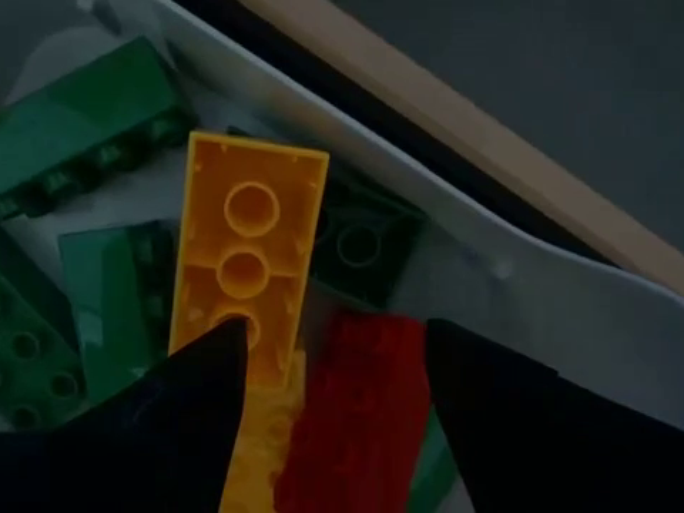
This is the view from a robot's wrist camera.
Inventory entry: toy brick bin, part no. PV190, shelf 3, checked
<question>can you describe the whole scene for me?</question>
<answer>Toy building bricks in green, yellow-orange and red lie loose in a light-coloured bin, and one yellow-orange brick shows its hollow underside. Two dark gripper fingers reach in from the bottom corners. The lighting is dim, and a tan strip and a dark grey surface are visible beyond the bin's edge.</answer>
<question>how far forward along the approach axis is the red block located at [371, 385] relative to the finger tips
(in cm) Answer in a sentence.</question>
<answer>Only counting the approach direction, the red block located at [371, 385] is forward of the fingertip plane by 1.2 centimeters.</answer>
<question>Is the red block located at [371, 385] within 1 centimeter of the gripper's line of approach? (Y/N)</question>
<answer>N</answer>
<question>Which direction, left or right, aligns the end effector with the long orange-yellow block located at [242, 234]? Answer in a sentence.</question>
<answer>The lateral correction needed for the long orange-yellow block located at [242, 234] is to the left.</answer>
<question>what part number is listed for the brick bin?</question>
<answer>PV190</answer>
<question>what's the forward distance to the long orange-yellow block located at [242, 234] from the fingertips along the gripper's pointing direction
(in cm) Answer in a sentence.</question>
<answer>The approach depth from the fingertips to the long orange-yellow block located at [242, 234] is about 0.9 centimeters.</answer>
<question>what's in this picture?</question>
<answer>A dim close-up of green, yellow-orange and red toy building bricks in a pale bin, with dark gripper fingers at the bottom.</answer>
